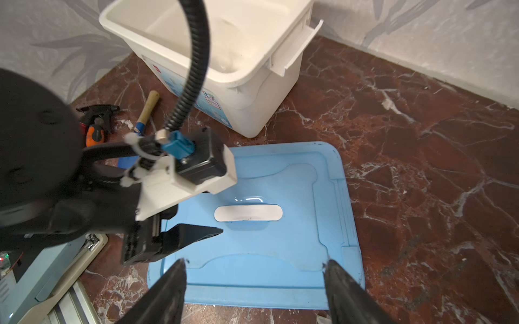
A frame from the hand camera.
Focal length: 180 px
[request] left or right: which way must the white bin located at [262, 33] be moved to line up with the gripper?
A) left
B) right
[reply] A) left
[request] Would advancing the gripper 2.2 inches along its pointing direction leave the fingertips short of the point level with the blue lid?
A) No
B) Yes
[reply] B) Yes
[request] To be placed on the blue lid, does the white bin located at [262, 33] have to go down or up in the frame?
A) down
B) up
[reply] A) down
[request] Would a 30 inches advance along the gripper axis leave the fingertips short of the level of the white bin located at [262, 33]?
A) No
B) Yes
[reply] A) No
